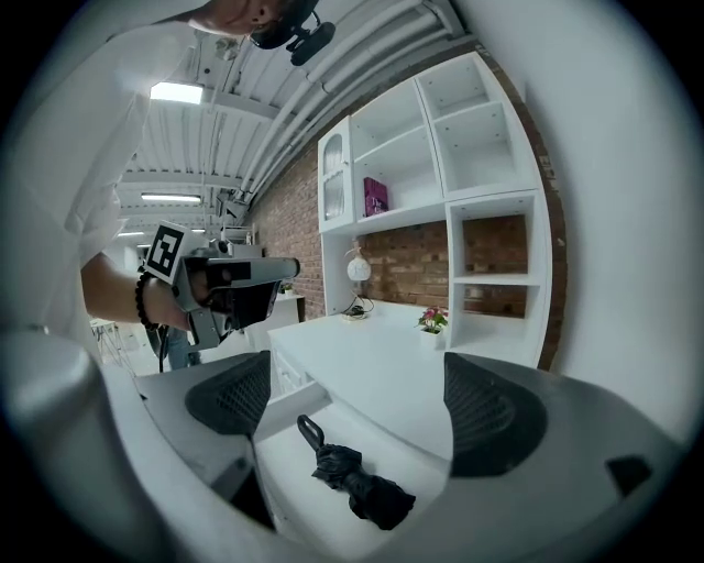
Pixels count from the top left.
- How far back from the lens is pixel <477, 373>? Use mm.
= 56
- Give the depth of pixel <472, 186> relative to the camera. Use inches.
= 23.7
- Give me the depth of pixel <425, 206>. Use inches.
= 21.8
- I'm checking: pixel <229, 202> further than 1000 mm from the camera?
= Yes
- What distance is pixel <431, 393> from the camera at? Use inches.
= 13.7
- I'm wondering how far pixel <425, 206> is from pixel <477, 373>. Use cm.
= 61.5
